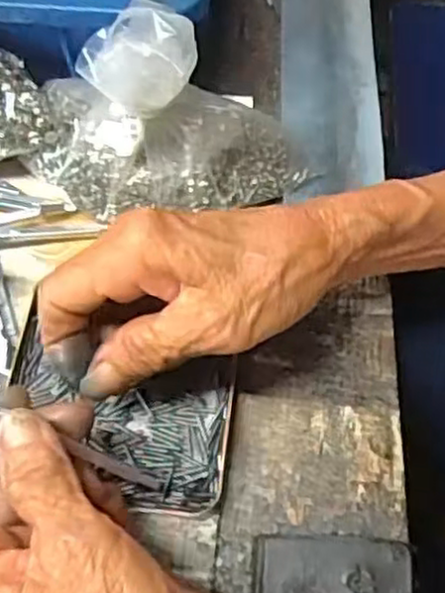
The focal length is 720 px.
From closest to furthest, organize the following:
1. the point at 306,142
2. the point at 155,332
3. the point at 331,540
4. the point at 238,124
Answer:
1. the point at 155,332
2. the point at 331,540
3. the point at 238,124
4. the point at 306,142

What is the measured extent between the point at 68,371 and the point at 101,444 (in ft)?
0.180

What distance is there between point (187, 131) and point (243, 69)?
0.097 meters

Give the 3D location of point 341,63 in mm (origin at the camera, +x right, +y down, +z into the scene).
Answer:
(66, -130, 392)

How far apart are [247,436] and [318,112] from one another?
174mm

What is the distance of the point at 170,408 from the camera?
315mm

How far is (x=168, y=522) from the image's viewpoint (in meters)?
0.295

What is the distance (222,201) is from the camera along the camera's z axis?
34.6 cm

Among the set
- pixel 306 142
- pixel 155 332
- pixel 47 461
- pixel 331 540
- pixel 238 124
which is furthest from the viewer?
pixel 306 142

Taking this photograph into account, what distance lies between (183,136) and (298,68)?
108 millimetres

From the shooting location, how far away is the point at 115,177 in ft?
1.122

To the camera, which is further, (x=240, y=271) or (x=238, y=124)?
(x=238, y=124)

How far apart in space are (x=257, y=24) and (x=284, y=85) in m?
0.054

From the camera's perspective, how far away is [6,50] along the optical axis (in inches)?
13.90

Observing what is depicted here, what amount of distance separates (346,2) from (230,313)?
26.0 cm

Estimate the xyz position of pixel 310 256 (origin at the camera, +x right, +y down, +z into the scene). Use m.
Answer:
(0.031, -0.014, 0.254)

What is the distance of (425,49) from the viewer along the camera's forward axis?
42.05 inches

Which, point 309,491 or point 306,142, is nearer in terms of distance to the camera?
point 309,491

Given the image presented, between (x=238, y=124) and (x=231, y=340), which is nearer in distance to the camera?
(x=231, y=340)

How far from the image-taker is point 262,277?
0.249 meters

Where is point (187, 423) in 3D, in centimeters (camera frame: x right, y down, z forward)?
(-1.5, 5.3, 31.2)

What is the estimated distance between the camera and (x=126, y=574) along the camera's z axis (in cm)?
20.6

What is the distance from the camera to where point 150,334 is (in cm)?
25.6
